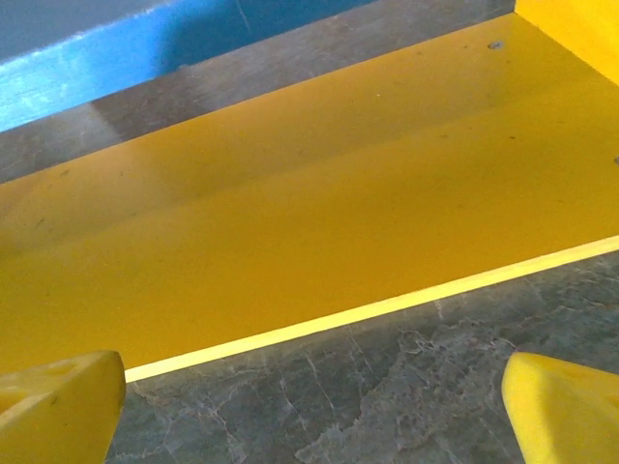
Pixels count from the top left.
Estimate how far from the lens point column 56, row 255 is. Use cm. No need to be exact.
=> 24 centimetres
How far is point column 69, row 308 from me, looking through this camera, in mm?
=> 208 millimetres
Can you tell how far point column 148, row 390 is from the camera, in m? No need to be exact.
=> 0.18 metres
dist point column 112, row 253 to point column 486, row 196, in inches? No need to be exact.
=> 8 inches
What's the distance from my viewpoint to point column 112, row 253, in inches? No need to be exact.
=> 9 inches
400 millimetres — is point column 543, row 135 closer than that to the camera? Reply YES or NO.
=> YES
